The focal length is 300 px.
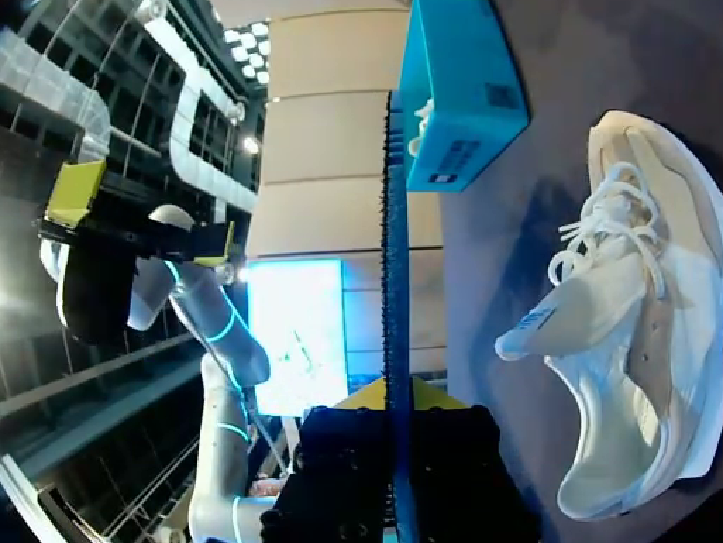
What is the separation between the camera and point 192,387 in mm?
5625

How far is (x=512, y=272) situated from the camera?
0.44 m

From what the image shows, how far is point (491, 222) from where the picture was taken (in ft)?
1.68

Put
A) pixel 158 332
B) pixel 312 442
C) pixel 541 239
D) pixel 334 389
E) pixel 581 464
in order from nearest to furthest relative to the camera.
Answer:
1. pixel 312 442
2. pixel 581 464
3. pixel 541 239
4. pixel 334 389
5. pixel 158 332

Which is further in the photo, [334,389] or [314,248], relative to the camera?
[314,248]

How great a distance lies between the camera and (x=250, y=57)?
4814mm

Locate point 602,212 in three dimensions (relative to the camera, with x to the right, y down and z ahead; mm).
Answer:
(136, -34, 126)

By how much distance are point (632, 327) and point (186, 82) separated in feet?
21.38

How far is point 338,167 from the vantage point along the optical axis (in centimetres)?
221.4

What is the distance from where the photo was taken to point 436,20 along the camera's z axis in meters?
0.33

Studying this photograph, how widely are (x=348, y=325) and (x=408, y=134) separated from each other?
1472mm

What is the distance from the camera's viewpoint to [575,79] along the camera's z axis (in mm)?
209

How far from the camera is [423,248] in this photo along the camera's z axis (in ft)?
6.59

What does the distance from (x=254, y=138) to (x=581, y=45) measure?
760.1 centimetres

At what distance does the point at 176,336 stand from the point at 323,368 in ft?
17.56

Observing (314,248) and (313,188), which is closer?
(314,248)

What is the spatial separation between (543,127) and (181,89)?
6.21 meters

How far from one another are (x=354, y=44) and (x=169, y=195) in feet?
16.23

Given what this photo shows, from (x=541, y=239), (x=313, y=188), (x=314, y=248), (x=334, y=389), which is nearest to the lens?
(x=541, y=239)

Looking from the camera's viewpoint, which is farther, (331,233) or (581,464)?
(331,233)

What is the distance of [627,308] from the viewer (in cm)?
8.7

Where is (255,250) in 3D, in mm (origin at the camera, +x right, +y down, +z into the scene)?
(-751, -146, 2006)

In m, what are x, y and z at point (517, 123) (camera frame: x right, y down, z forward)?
(0.212, -0.209, 0.335)
